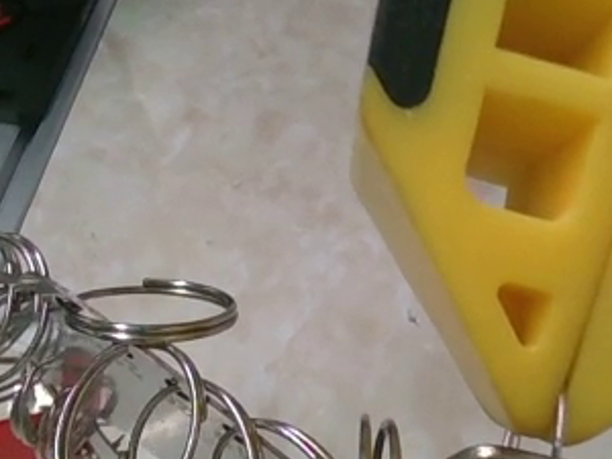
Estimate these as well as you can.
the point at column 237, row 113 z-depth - 418 mm
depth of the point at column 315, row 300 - 349 mm
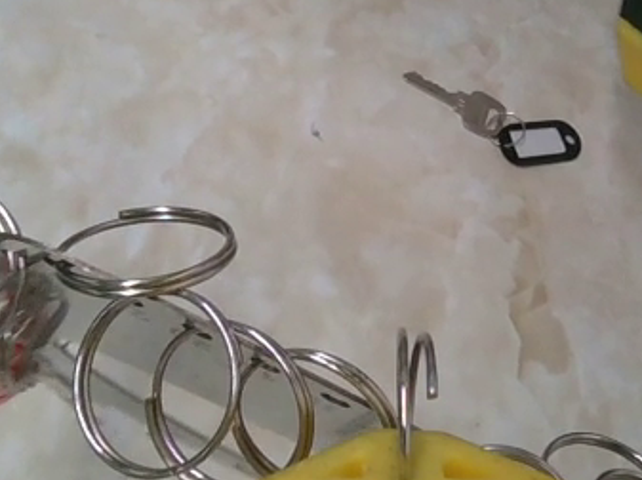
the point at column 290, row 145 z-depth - 317 mm
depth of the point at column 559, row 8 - 398 mm
